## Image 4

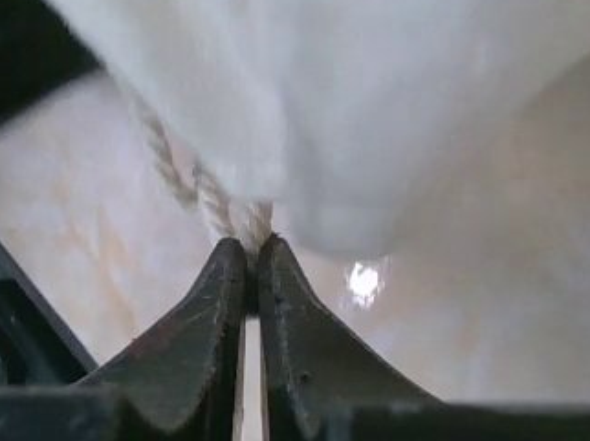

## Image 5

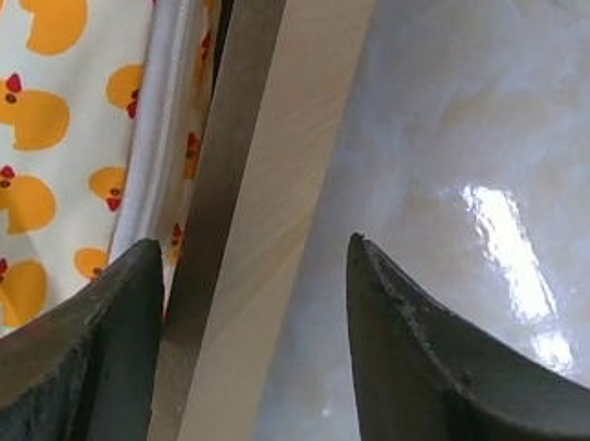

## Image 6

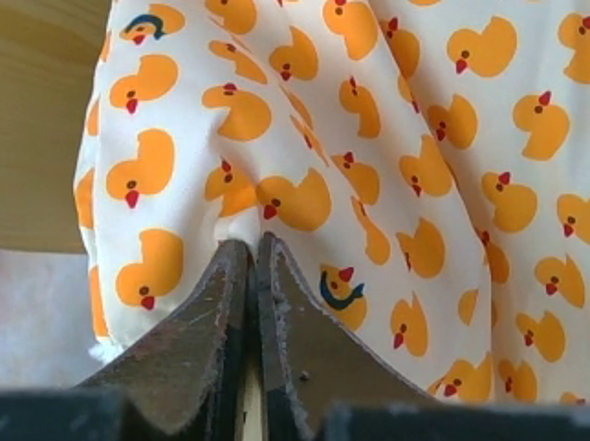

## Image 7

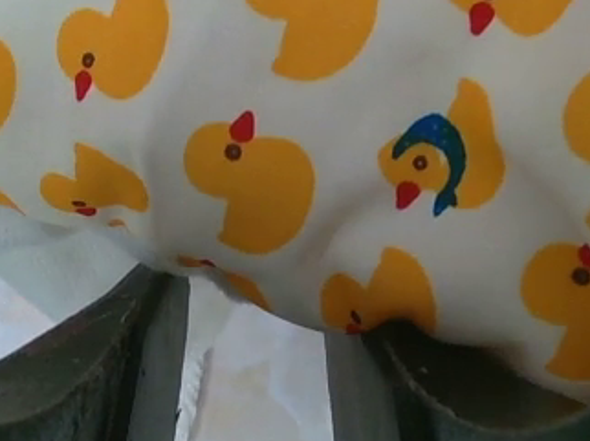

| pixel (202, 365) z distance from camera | 22.9 cm |
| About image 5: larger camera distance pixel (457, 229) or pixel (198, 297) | Pixel (457, 229) |
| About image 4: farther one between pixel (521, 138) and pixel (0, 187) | Pixel (0, 187) |
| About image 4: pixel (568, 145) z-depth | 16.5 cm |
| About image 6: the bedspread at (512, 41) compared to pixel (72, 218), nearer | The bedspread at (512, 41) |
